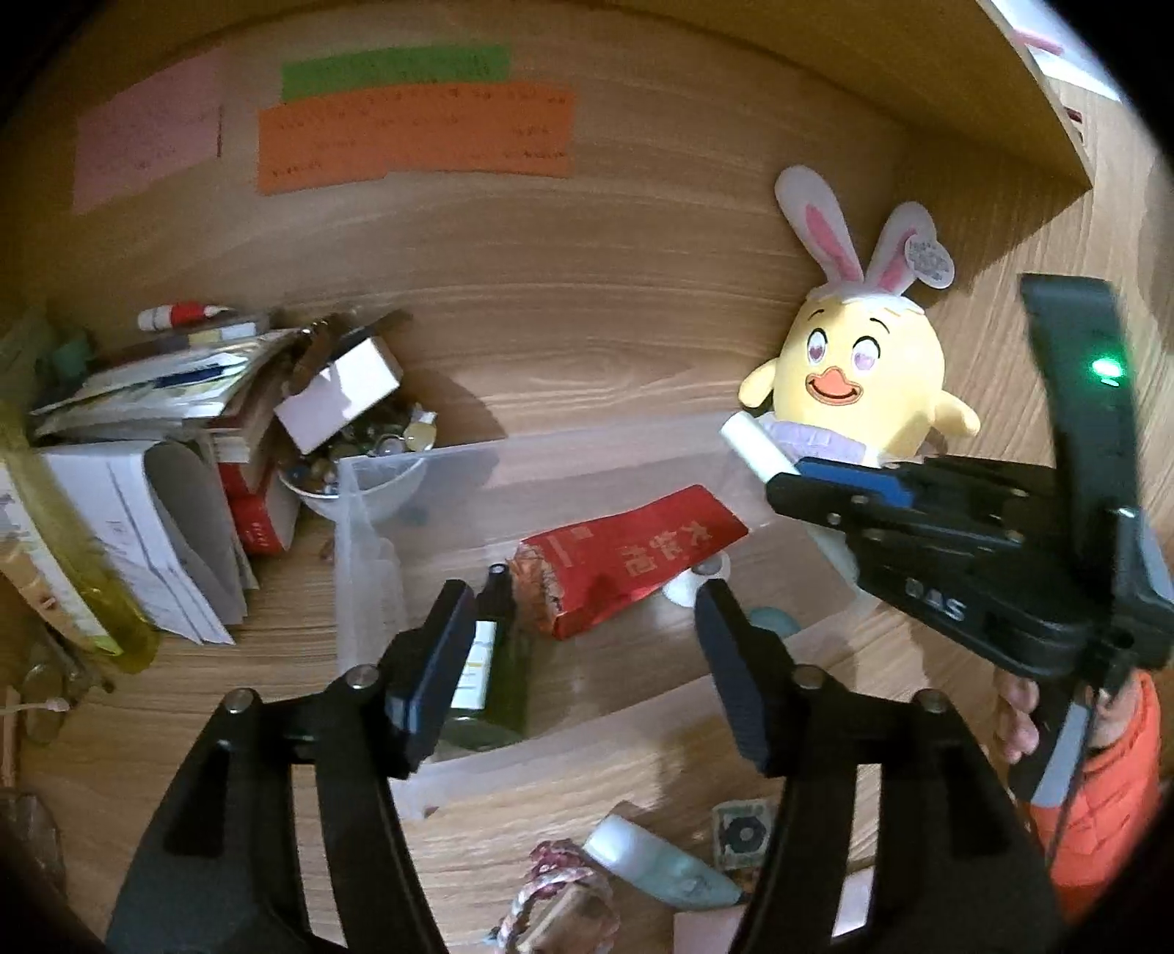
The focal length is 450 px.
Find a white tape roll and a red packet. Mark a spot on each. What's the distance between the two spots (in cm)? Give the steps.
White tape roll: pixel (682, 588), depth ≈ 24.0 cm
Red packet: pixel (593, 568), depth ≈ 23.2 cm
Gap in the image plane ≈ 5.2 cm
Depth gap = 24.0 - 23.2 = 0.8 cm
Distance = sqrt(gap in the image plane^2 + depth gap^2) = sqrt(5.2^2 + 0.8^2) = 5.3 cm
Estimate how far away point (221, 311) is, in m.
0.207
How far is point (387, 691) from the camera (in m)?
0.069
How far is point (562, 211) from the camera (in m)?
0.266
